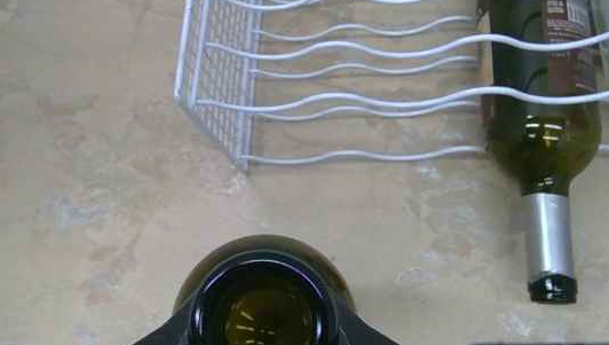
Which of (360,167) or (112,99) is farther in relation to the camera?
(112,99)

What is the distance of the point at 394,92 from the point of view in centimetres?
43.5

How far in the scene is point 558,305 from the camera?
362 mm

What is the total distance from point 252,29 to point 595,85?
0.276m

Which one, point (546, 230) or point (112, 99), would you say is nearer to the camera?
point (546, 230)

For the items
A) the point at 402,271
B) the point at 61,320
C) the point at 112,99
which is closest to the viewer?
the point at 402,271

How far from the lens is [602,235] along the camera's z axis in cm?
37.2

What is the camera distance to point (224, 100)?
39.0 cm

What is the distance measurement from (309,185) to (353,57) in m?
0.124

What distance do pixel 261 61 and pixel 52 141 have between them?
224 mm

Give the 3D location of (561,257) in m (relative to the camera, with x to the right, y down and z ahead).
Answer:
(0.161, 0.053, 0.321)

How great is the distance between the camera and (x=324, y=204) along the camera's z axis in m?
0.413

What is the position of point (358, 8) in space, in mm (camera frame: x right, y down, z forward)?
(50, -153, 468)

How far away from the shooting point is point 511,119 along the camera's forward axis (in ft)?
1.131

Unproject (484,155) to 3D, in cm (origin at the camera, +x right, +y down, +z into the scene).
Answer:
(14.3, -1.4, 40.5)

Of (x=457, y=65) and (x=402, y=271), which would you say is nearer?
(x=402, y=271)

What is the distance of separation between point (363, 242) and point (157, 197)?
0.187 metres

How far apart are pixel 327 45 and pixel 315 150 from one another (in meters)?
0.101

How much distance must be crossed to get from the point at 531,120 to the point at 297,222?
189mm

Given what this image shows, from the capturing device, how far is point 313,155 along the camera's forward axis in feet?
1.407

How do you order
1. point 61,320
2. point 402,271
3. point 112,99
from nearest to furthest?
point 402,271 < point 61,320 < point 112,99

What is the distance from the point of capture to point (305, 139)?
435 mm

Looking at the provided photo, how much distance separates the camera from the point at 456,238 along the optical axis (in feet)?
1.272
